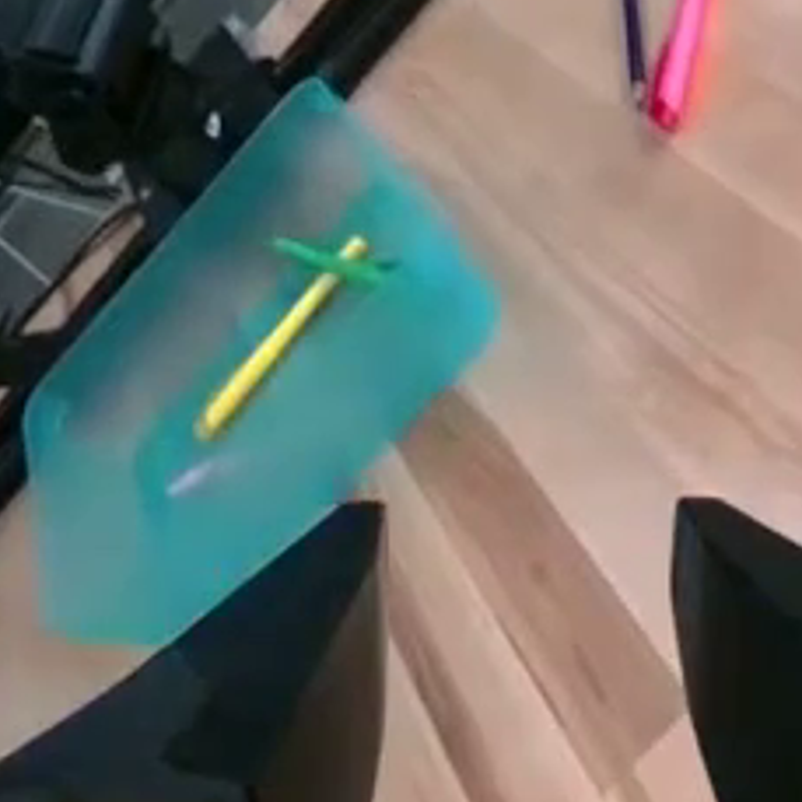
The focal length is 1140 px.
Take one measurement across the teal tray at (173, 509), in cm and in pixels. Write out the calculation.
Real size: about 26.9 cm
Edges: (43, 608), (419, 183)
Apparent size = sqrt((419 - 43)^2 + (608 - 183)^2) = 567 px
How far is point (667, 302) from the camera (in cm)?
44.7
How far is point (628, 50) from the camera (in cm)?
53.3
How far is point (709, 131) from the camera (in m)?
0.475
